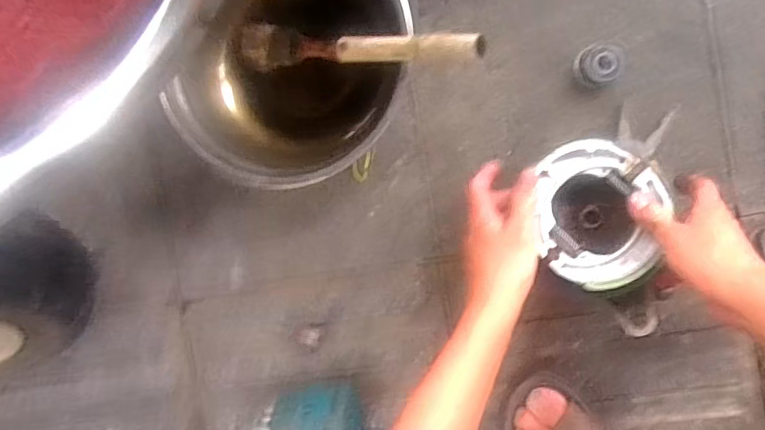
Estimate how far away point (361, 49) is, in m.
0.499
